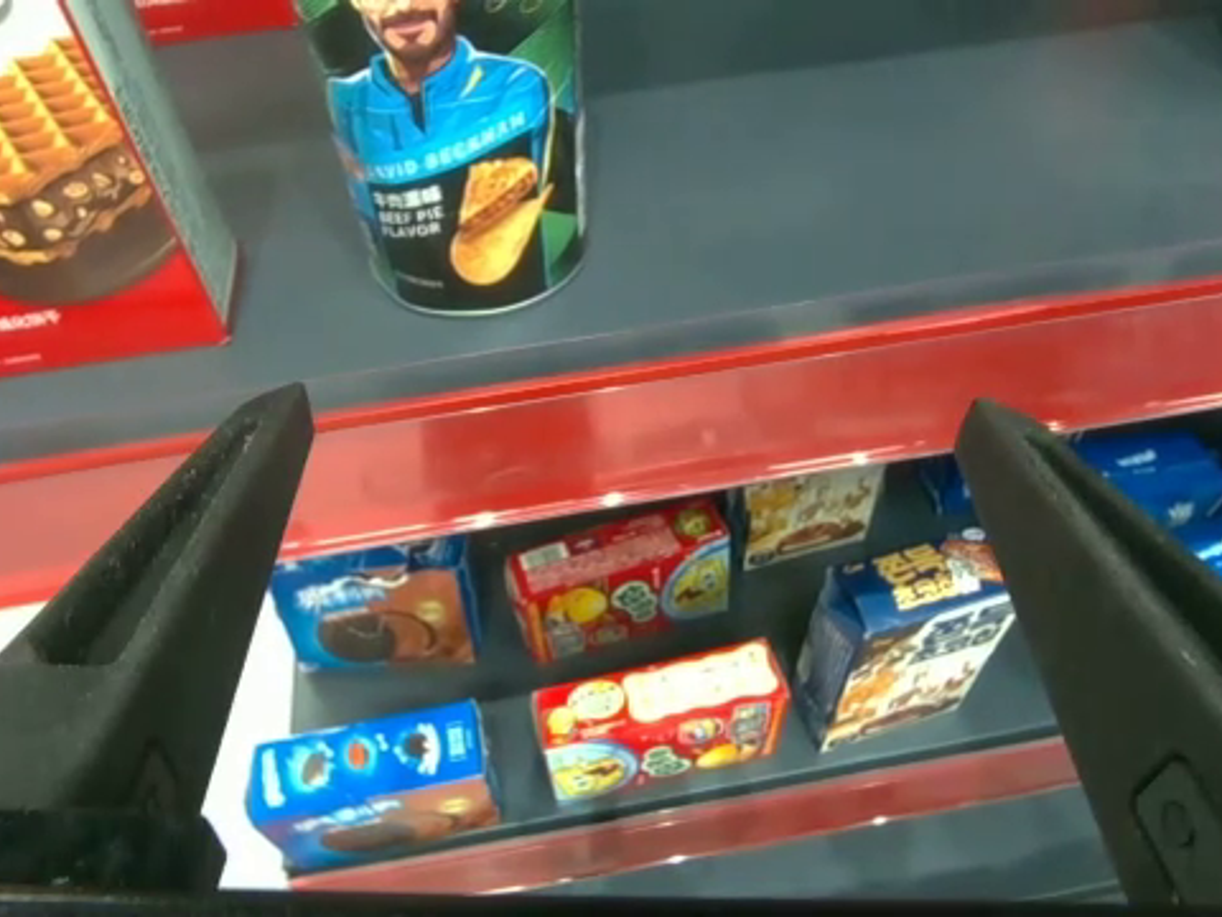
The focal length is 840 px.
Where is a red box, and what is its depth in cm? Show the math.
Pixel: (604, 587)
Opposite edges: (516, 610), (729, 551)
Size in pixels = sqrt((729 - 516)**2 + (610 - 551)**2) = 221 px
True size ~ 14.3 cm
Depth = focal length * true size / size in pixels = 840 * 14.3 / 221 = 54.4 cm
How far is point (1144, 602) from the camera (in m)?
0.087
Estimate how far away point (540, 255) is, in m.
0.221
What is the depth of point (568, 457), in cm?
22.2
